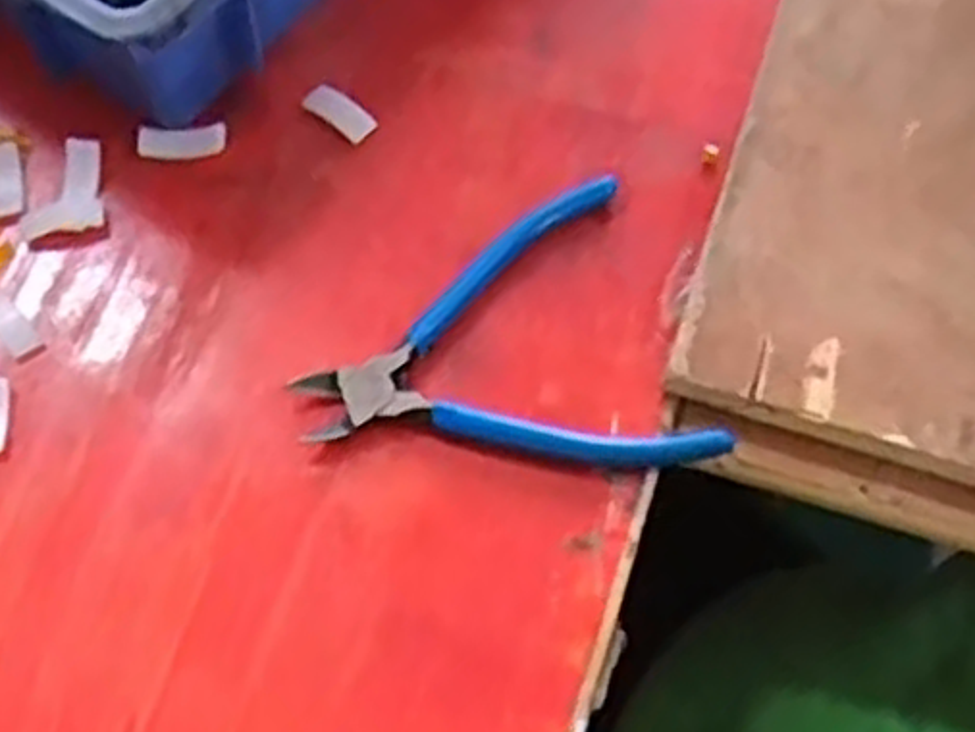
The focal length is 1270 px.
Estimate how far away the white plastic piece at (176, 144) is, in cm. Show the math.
Edges: (136, 145), (226, 140)
Real size ≈ 3.7 cm
Size in pixels = √((226 - 136)² + (145 - 140)²) = 90 px
Depth = focal length · real size / size in pixels = 1270 · 3.7 / 90 = 52.2 cm
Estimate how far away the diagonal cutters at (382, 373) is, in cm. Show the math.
Edges: (305, 438), (734, 438)
Real size ≈ 15.5 cm
Size in pixels = 734 - 305 = 429 px
Depth = focal length · real size / size in pixels = 1270 · 15.5 / 429 = 45.9 cm
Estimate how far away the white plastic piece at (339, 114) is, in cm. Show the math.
Edges: (310, 90), (370, 135)
Real size ≈ 3.0 cm
Size in pixels = √((370 - 310)² + (135 - 90)²) = 75 px
Depth = focal length · real size / size in pixels = 1270 · 3.0 / 75 = 50.8 cm
